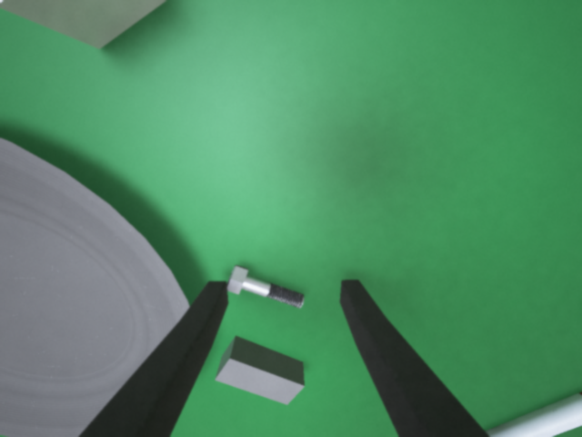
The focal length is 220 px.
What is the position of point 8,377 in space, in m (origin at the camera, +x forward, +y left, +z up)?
(0.142, 0.181, -0.101)

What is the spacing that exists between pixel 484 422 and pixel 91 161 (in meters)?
0.32

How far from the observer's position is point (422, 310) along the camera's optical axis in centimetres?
13.3

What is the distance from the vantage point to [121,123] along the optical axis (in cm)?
9.2

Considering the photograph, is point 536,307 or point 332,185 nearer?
point 332,185

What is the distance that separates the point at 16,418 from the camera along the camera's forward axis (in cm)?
14.5

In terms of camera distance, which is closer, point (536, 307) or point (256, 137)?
point (256, 137)

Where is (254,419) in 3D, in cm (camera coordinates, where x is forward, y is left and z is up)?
(17.2, 2.9, -15.6)

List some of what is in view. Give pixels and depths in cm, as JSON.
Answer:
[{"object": "bolt", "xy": [262, 288], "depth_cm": 11.3}, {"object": "block", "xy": [261, 370], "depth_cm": 12.9}, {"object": "plate", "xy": [71, 299], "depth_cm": 12.2}, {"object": "marker", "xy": [544, 420], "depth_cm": 16.3}]

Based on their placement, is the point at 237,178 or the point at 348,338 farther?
the point at 348,338

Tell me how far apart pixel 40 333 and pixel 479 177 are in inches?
9.91

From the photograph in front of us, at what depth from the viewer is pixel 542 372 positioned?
155 mm

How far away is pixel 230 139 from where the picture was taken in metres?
0.10

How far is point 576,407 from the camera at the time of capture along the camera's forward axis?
6.20 inches

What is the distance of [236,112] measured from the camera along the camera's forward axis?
91 millimetres

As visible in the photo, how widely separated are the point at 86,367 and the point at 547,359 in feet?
1.00

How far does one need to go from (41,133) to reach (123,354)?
0.419ft

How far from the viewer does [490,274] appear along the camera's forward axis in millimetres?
123
